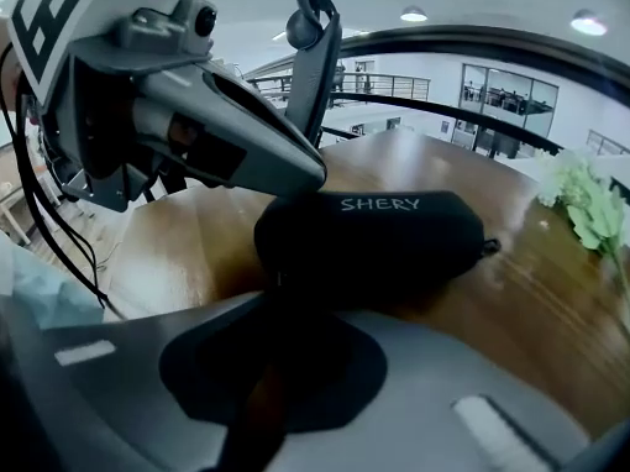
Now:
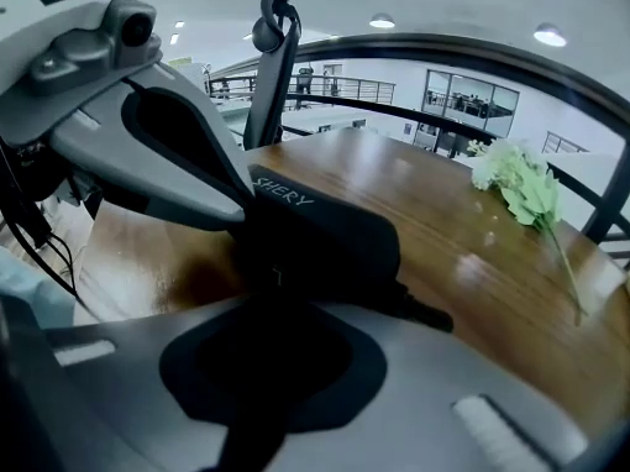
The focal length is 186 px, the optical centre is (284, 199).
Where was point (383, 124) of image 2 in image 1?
[419, 121]
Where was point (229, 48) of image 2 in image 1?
[254, 51]
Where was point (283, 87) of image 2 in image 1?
[327, 81]
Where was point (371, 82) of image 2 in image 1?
[405, 78]
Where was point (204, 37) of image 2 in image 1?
[233, 39]
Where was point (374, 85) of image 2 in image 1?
[409, 81]
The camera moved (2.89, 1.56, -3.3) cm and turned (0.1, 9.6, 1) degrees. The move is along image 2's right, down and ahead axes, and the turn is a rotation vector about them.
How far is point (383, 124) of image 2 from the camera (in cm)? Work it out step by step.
Same point in image 1: (419, 121)
Lens distortion: too large to triangulate
Depth ~ 491.6 cm
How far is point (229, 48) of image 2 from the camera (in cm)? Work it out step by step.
Same point in image 1: (254, 51)
Lens distortion: too large to triangulate
Depth ~ 391.3 cm
